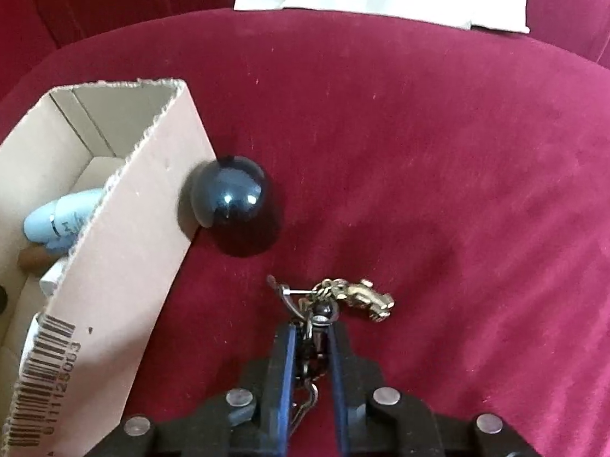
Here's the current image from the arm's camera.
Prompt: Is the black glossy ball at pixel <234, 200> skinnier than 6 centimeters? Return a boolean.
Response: true

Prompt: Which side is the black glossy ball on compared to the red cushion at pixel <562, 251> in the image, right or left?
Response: left

